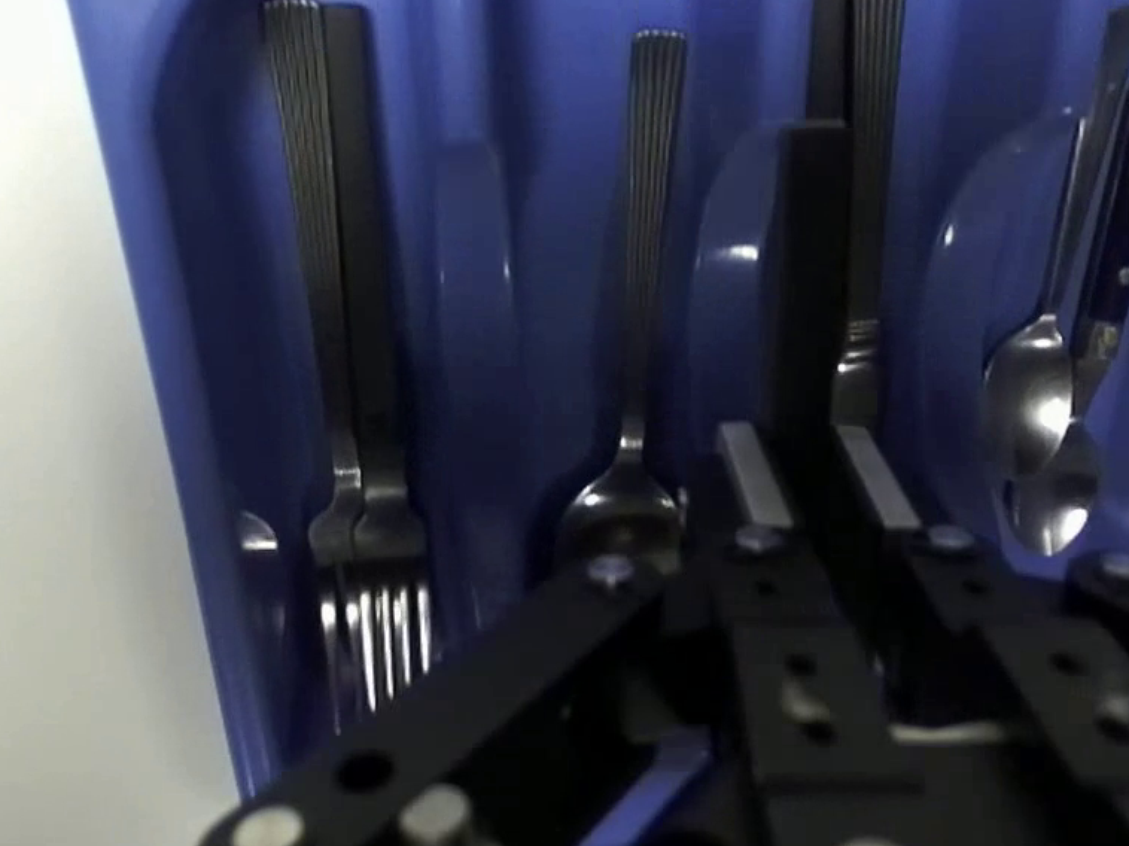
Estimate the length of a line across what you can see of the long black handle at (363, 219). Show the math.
Real size: about 12.7 cm
Edges: (346, 5), (385, 487)
Size in pixels = sqrt((385 - 346)^2 + (487 - 5)^2) = 484 px
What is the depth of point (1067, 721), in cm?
8.7
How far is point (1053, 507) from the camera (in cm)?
31.4
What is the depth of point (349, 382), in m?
0.275
